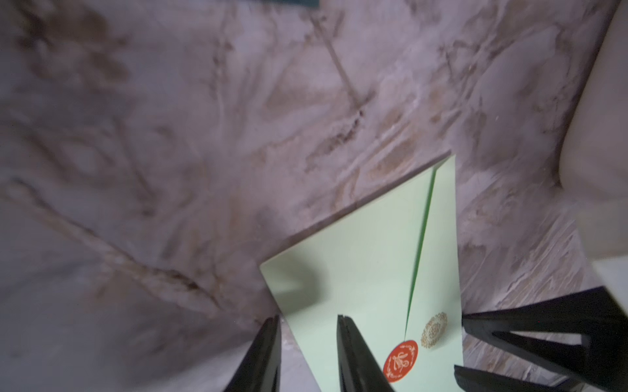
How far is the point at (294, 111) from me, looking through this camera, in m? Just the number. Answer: 0.080
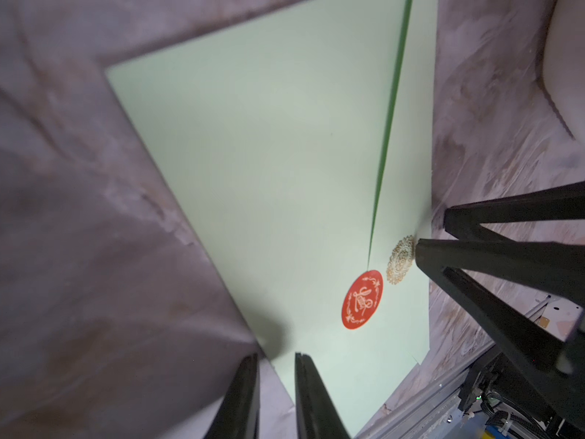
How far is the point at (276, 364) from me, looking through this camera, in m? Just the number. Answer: 0.102
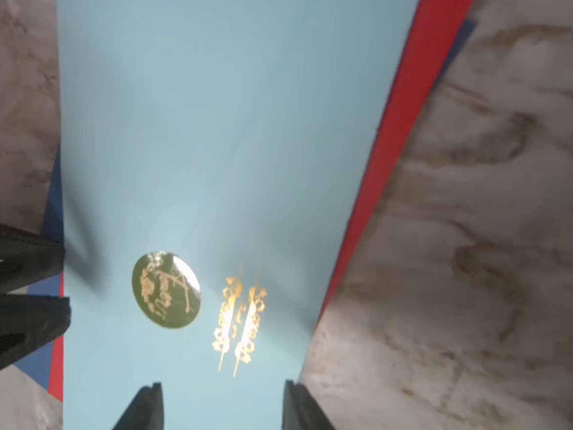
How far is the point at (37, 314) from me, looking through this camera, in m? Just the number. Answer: 0.099
